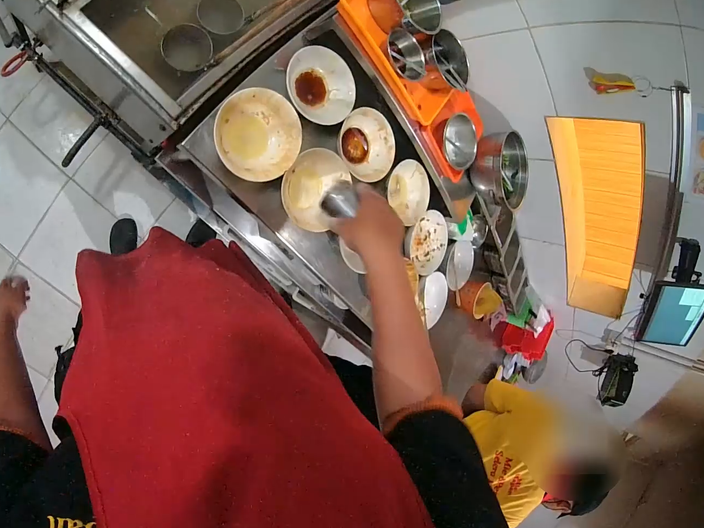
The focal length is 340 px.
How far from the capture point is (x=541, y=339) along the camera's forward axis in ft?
5.043

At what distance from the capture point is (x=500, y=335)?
179.6cm

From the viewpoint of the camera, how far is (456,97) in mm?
764

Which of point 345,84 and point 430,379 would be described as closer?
point 430,379

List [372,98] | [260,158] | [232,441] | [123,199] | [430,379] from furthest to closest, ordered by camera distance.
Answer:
[123,199] > [372,98] > [260,158] > [430,379] > [232,441]

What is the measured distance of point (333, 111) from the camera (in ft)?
2.008

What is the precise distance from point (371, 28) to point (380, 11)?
0.147 ft

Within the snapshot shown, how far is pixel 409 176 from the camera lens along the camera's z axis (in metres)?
0.807

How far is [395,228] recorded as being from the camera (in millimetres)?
488

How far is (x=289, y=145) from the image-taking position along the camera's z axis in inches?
22.07

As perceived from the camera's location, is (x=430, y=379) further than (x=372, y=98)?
No

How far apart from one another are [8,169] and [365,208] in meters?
1.375

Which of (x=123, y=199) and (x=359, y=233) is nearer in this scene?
(x=359, y=233)

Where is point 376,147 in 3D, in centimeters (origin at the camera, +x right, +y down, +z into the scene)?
(6.1, -25.7, 71.7)

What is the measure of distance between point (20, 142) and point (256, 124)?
1110 millimetres

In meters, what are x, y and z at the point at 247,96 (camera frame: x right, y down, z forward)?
(-0.162, -0.277, 0.482)

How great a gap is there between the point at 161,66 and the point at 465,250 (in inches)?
38.20

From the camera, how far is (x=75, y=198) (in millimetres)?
942

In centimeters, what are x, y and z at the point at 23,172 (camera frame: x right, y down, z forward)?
(-123.6, -35.1, 77.8)

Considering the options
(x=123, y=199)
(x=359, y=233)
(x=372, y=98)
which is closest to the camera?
(x=359, y=233)

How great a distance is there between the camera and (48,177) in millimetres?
855

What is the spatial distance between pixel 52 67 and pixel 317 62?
2.490 feet

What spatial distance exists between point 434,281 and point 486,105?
525 mm
